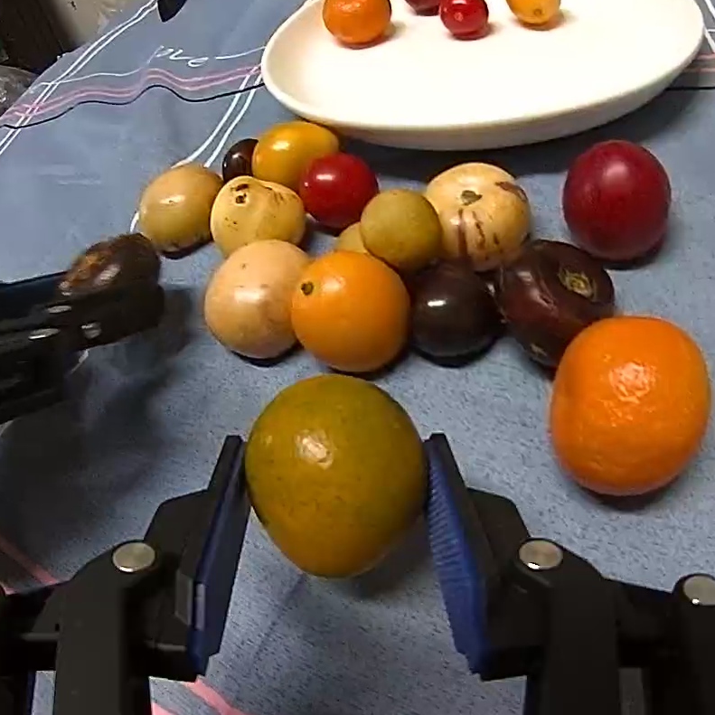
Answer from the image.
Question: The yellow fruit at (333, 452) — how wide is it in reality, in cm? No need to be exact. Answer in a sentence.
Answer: The physical width of the yellow fruit at (333, 452) comes out to 4 centimetres.

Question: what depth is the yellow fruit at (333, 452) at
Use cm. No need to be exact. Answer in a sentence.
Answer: Along the camera's viewing axis, the yellow fruit at (333, 452) is 10 centimetres out.

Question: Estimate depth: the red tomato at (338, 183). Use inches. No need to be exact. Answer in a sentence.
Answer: Seen from the camera, the red tomato at (338, 183) lies at a depth of 9 inches.

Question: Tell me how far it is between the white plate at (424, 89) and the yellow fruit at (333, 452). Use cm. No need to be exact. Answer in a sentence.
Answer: In the real scene, the white plate at (424, 89) and the yellow fruit at (333, 452) are separated by 23 centimetres, point to point.

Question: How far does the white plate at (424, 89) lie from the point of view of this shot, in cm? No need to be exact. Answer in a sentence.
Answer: From where the picture was taken, the white plate at (424, 89) is about 28 centimetres away.

